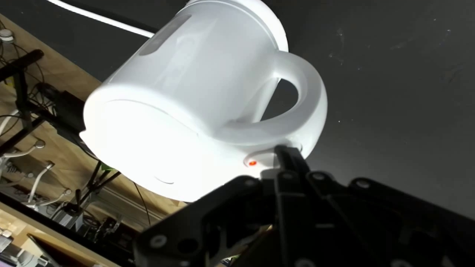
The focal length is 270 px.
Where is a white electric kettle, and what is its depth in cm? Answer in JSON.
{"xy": [175, 131], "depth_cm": 16.9}
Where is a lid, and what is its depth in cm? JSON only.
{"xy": [274, 29], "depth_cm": 25.8}
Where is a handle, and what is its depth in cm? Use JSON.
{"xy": [302, 119], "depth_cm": 17.0}
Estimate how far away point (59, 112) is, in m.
1.807
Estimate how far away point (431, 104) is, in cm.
29.2
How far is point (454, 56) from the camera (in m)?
0.254
